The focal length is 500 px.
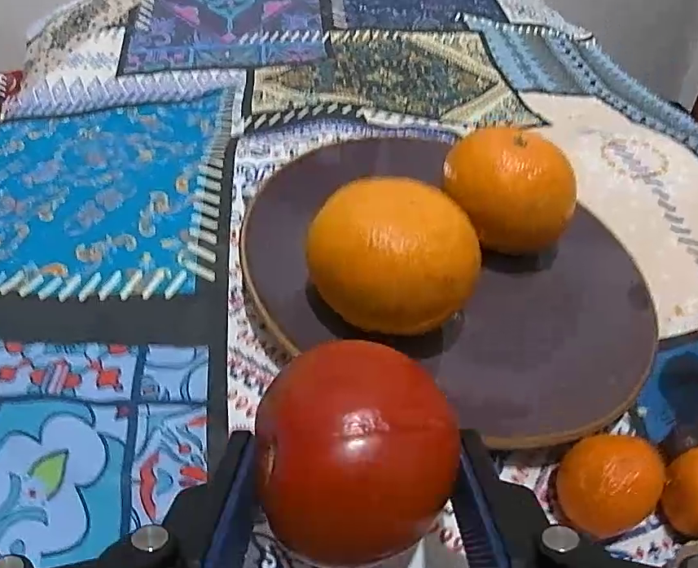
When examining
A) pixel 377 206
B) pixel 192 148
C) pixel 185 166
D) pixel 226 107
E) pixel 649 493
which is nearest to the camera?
pixel 649 493

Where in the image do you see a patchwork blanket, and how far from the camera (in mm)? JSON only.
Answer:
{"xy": [55, 214], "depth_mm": 233}

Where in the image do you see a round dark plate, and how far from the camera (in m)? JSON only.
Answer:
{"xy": [560, 328], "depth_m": 0.209}

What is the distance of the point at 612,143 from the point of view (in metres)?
0.328

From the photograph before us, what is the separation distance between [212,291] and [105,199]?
9.1cm

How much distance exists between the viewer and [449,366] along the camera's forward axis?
18.7 cm

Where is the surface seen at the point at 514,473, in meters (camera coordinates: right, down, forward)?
(0.057, 0.065, 0.157)

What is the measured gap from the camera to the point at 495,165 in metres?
0.214

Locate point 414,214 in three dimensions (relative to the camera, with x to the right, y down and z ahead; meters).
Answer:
(0.023, -0.025, 0.177)

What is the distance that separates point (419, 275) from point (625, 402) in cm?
9.7

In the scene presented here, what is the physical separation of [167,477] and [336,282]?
8.6 centimetres

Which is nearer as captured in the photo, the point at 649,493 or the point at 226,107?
the point at 649,493

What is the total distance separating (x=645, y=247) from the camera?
0.258 m

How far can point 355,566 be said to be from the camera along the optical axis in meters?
0.092

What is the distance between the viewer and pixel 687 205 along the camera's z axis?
279 mm

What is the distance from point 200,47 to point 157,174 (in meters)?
0.241

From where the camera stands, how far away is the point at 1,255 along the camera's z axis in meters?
0.210

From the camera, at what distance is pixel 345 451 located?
87 millimetres

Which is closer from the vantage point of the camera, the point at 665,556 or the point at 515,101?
the point at 665,556
